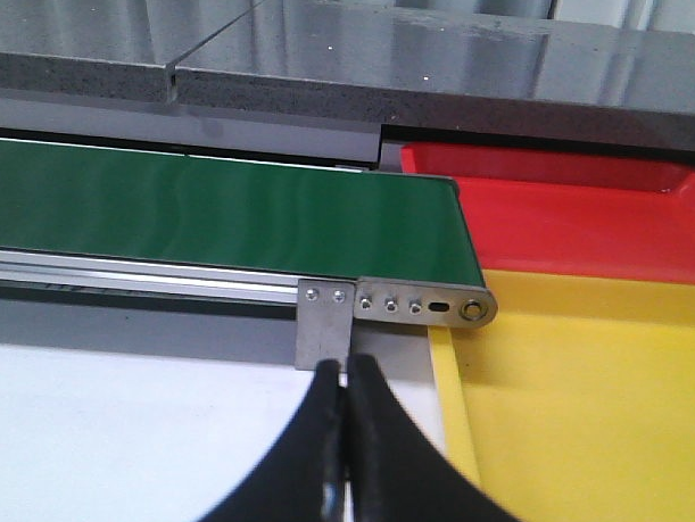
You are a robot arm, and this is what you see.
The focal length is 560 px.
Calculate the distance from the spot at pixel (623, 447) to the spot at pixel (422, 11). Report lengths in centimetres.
89.5 cm

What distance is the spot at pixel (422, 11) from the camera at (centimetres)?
101.8 cm

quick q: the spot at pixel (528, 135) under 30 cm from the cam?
no

